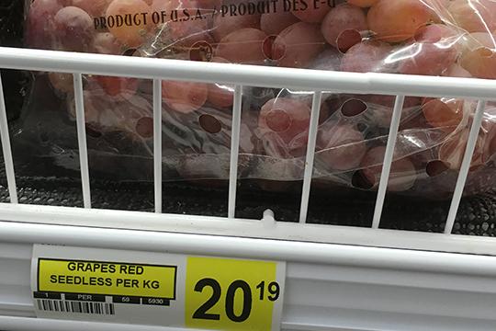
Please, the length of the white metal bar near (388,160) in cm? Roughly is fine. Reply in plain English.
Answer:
I make the white metal bar near (388,160) about 5cm.
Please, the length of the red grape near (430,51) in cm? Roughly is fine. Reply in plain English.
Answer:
I make the red grape near (430,51) about 3cm.
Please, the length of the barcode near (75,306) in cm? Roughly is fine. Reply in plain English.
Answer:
I make the barcode near (75,306) about 3cm.
